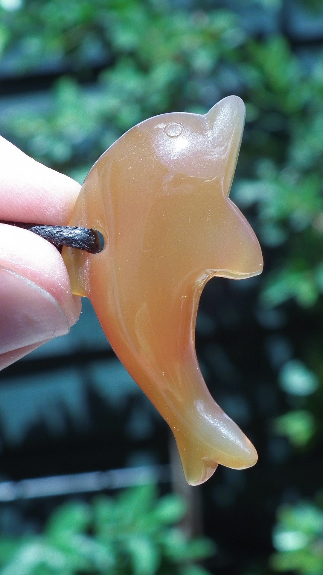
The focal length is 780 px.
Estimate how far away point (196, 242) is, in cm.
8.8
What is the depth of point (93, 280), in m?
0.093
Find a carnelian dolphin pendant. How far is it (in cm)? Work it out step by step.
Pixel: (169, 266)
Edge pixels: (158, 116), (192, 484)
Apparent size = √((192 − 158)² + (484 − 116)²) = 370 px
True size ≈ 4.2 cm
Distance from the camera = focal length × true size ÷ apparent size = 780 × 4.2 ÷ 370 = 8.9 cm
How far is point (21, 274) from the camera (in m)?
0.090
